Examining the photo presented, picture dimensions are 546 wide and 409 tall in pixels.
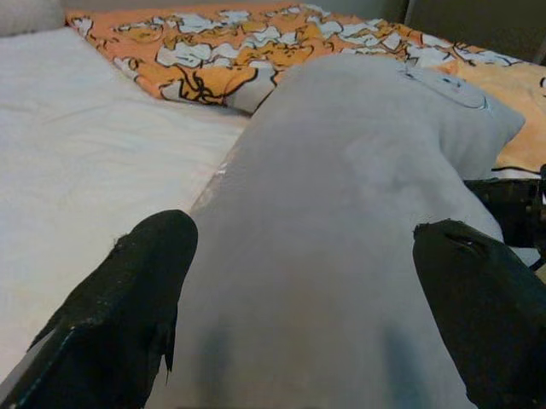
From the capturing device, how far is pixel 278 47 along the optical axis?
2.760 feet

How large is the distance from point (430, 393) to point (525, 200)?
0.146m

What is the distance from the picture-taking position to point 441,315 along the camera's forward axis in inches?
3.33

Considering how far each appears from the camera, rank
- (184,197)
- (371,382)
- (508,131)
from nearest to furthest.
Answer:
(371,382) < (508,131) < (184,197)

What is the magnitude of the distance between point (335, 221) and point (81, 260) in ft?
0.851

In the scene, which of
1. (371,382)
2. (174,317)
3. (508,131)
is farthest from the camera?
(508,131)

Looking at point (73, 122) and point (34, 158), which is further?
point (73, 122)

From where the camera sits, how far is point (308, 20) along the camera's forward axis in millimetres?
1084

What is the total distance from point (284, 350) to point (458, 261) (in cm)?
9.4

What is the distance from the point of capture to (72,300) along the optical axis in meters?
0.063

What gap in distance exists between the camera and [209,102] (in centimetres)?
58.0

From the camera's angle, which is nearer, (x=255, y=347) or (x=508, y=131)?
(x=255, y=347)

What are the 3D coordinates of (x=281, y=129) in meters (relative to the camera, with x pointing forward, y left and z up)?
(0.250, -0.003, 0.055)

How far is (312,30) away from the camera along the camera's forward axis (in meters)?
0.990

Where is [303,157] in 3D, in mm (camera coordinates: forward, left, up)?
(215, -16, 30)

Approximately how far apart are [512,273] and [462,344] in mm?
19

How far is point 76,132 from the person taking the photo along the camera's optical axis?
507 millimetres

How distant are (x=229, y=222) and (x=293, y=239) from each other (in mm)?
40

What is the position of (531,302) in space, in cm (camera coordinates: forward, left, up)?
(6.2, -4.5, -1.7)

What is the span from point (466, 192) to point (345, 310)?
108 mm

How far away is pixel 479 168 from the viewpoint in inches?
11.82

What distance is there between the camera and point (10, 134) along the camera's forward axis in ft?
1.623

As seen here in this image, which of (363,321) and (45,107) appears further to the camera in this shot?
(45,107)
